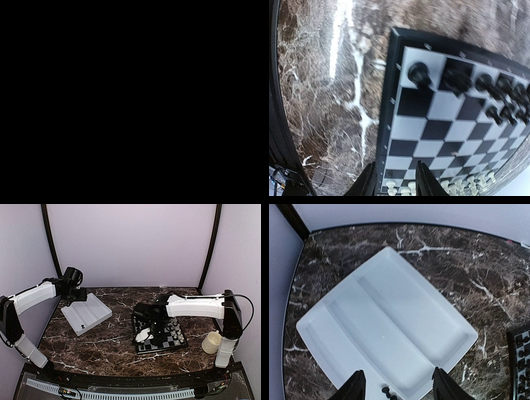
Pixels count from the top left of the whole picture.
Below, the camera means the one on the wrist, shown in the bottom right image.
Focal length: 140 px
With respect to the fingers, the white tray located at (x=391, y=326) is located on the left.
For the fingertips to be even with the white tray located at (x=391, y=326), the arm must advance 16.8 cm.
